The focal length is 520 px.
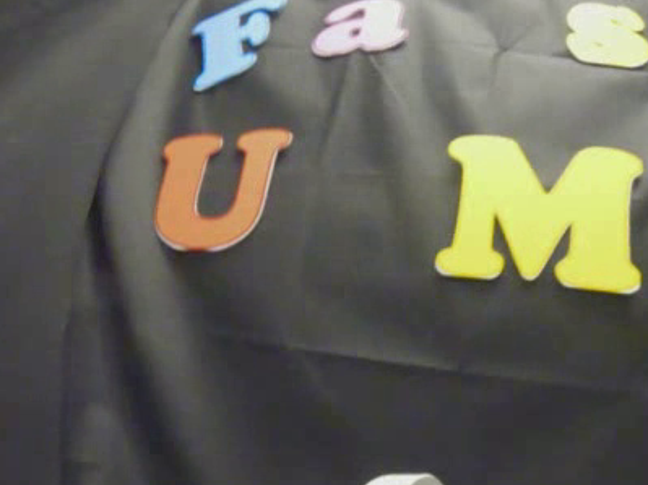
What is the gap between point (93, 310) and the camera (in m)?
1.246

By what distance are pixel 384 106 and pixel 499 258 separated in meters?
0.505

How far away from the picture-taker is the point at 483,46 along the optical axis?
3.935 ft

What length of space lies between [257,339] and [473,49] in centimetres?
95.6

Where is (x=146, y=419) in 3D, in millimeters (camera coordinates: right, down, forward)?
(-448, 458, 1156)

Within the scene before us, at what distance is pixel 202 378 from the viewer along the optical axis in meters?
1.149

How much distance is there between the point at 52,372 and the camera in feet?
3.666

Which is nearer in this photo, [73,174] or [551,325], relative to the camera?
[551,325]

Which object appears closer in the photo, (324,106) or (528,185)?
(528,185)

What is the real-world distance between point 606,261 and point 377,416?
1.931 ft

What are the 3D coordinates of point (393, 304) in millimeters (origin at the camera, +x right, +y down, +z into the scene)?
(141, 143, 1047)

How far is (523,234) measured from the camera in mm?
990

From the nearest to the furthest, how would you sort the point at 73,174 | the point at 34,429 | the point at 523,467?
the point at 523,467 → the point at 34,429 → the point at 73,174

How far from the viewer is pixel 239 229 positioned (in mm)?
1208

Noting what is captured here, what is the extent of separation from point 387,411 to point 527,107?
0.830 meters

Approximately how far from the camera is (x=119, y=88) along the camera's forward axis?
134.6 centimetres

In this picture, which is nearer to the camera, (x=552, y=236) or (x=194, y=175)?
(x=552, y=236)

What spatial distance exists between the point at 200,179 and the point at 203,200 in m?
0.064

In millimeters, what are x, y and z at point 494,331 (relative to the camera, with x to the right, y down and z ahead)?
(329, 193, 961)

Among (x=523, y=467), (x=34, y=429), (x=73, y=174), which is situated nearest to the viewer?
(x=523, y=467)

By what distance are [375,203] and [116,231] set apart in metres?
0.652

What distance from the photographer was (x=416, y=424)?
97.3 centimetres

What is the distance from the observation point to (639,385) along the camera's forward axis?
0.846m
